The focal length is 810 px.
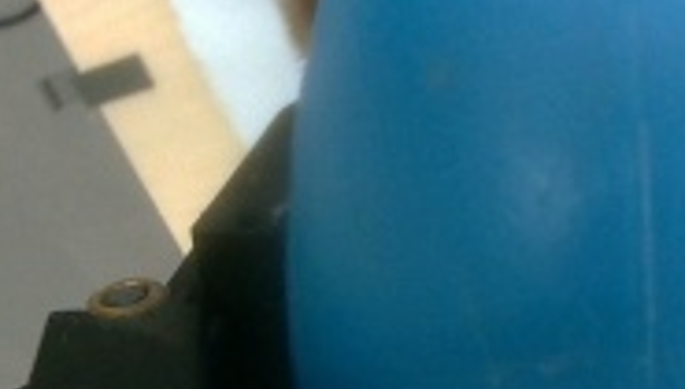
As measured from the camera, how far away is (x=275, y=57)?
0.440 meters

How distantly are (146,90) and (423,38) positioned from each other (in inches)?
17.23

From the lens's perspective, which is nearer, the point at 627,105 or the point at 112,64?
the point at 627,105

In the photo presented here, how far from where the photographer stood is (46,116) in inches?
52.10

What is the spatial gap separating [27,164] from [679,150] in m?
1.413

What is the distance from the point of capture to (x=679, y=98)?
60mm

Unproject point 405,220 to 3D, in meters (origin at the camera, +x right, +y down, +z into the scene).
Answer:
(0.005, 0.002, 0.068)

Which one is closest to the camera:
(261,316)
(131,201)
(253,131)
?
(261,316)

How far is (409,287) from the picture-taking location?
0.221 feet

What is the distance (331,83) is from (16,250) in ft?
4.888

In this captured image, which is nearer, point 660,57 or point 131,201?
point 660,57

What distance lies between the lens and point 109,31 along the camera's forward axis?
0.474 meters

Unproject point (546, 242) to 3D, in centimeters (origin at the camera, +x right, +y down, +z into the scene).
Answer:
(1.6, 0.4, 6.2)

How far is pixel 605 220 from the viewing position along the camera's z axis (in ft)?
0.200

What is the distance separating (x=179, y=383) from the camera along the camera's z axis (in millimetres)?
69

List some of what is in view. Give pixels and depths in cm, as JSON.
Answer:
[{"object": "bottle", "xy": [631, 135], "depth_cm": 6.1}]

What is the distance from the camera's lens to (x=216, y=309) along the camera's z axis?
3.26 inches
